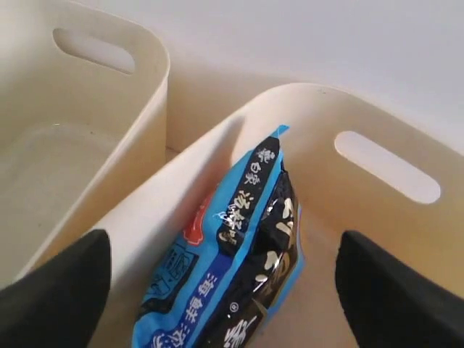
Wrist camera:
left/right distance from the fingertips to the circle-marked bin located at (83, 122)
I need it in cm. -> It comes to 14.7 centimeters to the left.
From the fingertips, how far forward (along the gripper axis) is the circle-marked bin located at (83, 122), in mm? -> 255 millimeters more.
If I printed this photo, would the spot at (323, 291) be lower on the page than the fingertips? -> Yes.
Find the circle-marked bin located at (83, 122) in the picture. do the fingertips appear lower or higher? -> The fingertips are lower in the picture.
